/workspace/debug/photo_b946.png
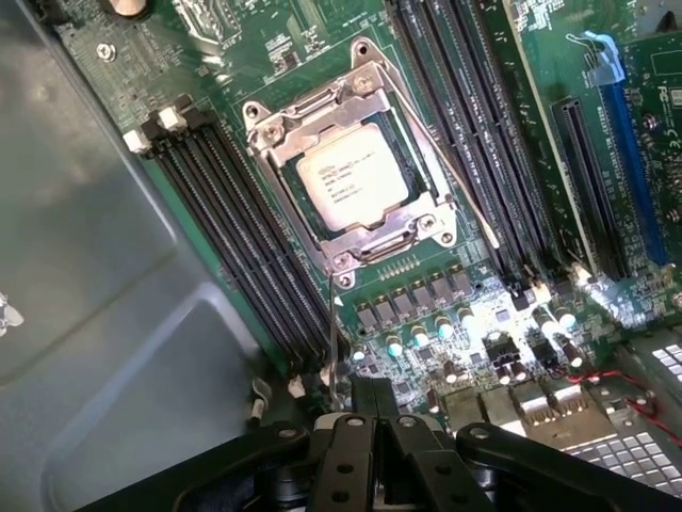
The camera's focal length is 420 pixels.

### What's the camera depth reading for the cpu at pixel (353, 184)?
Roughly 19.4 cm

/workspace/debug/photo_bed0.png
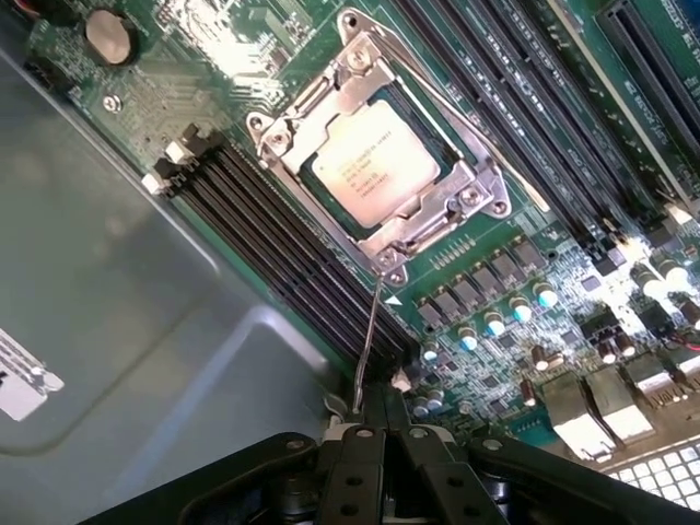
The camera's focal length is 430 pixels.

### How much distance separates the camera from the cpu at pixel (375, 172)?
Roughly 17.8 cm

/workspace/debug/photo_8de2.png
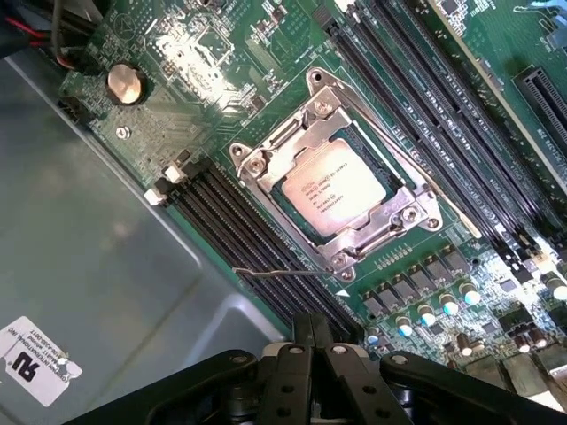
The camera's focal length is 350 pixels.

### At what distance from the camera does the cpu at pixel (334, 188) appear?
Roughly 17.8 cm

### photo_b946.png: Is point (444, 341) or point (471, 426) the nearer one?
Point (471, 426)

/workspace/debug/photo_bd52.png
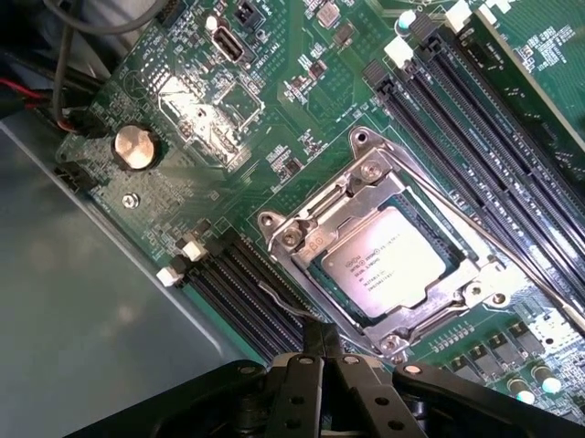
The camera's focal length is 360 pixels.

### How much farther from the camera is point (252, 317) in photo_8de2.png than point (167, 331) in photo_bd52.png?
5.1 cm

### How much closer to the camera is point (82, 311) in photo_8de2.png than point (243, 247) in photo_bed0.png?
6.6 cm

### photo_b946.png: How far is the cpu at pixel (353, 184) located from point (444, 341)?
Roughly 10.3 cm

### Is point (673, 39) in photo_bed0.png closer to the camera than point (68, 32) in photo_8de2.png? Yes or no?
Yes

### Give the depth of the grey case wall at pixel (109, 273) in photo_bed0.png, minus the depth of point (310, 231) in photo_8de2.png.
-2.9 cm

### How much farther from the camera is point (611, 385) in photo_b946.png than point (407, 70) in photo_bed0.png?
6.6 cm

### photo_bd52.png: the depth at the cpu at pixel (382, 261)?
Roughly 15.7 cm

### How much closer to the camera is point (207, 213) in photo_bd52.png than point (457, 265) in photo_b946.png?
3.8 cm

